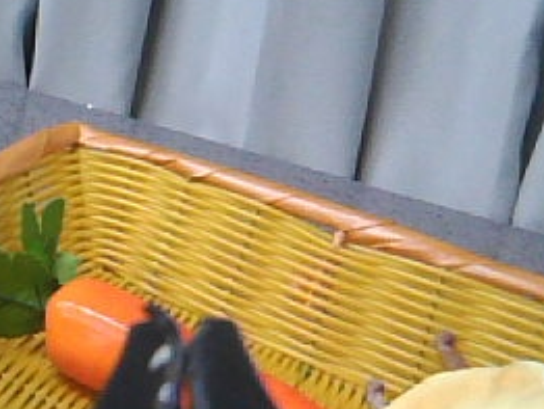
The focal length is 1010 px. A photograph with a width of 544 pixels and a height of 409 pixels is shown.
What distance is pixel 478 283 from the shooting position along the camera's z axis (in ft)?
1.501

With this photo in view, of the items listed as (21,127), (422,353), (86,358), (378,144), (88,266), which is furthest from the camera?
(378,144)

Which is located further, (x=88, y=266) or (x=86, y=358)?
(x=88, y=266)

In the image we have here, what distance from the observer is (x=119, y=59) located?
2.271 feet

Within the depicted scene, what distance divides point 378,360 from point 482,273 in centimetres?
6.0

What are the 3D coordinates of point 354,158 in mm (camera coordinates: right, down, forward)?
(55, -31, 696)

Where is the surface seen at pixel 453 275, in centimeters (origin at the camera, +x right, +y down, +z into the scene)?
(7.9, 3.0, 46.0)

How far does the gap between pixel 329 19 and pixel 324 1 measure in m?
0.013

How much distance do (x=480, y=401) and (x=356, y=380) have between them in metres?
0.119

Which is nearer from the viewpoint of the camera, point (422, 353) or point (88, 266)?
point (422, 353)

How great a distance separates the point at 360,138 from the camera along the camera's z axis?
0.692 metres

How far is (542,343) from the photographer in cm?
44.9

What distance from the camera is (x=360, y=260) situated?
0.469 metres

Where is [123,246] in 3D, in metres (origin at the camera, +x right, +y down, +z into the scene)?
(-0.073, 0.020, 0.497)

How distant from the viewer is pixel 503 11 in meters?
0.635

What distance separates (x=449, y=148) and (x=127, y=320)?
337mm

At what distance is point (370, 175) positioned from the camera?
706 millimetres

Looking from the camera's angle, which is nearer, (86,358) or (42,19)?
(86,358)

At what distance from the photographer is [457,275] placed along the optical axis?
1.508 feet

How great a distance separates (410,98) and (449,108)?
0.027m

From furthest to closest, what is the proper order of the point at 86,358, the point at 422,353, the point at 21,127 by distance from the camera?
the point at 21,127 → the point at 422,353 → the point at 86,358

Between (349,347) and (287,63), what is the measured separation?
0.253 meters

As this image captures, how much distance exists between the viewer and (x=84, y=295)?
1.350ft
